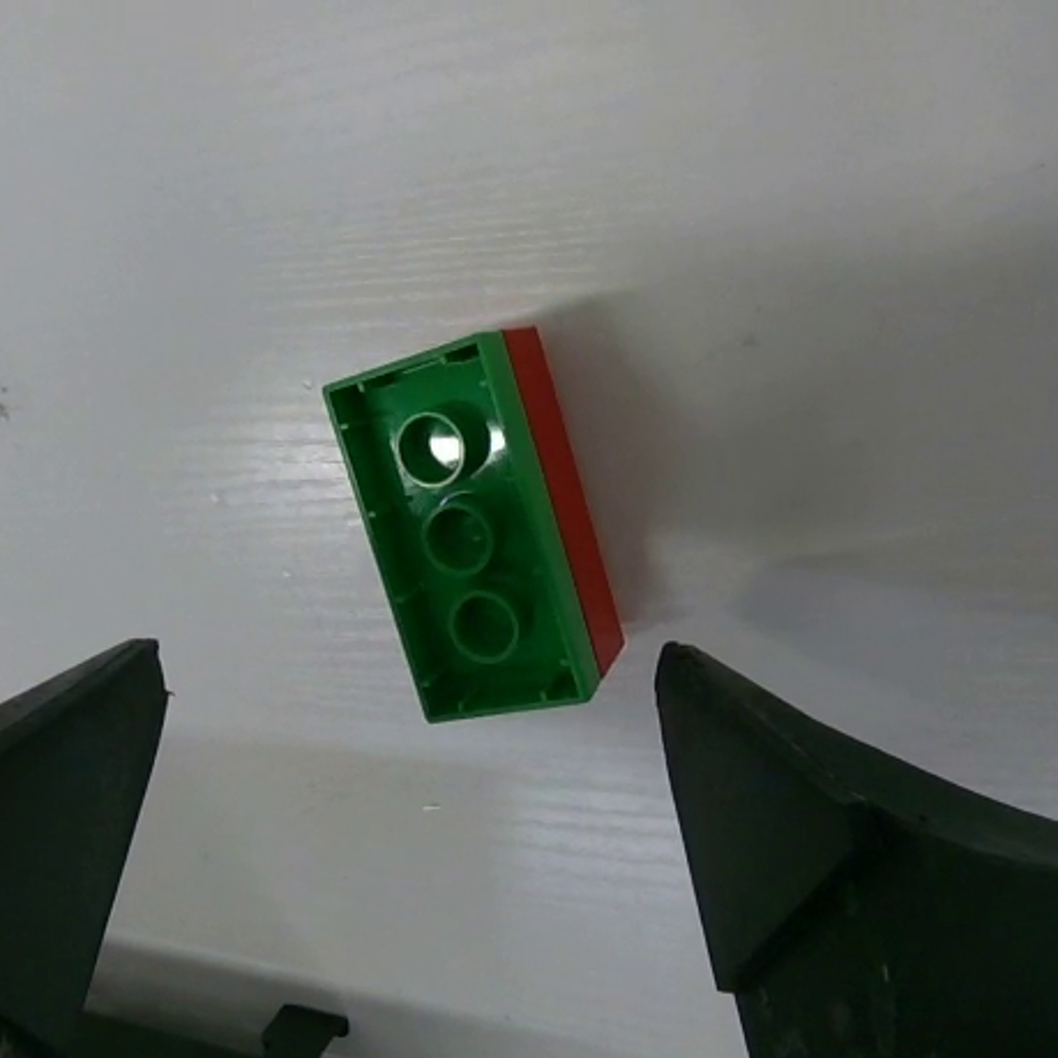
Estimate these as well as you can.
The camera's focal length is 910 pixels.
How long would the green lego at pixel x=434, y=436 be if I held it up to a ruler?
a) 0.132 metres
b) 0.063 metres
b

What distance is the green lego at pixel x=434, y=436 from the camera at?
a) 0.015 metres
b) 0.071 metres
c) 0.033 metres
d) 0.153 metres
d

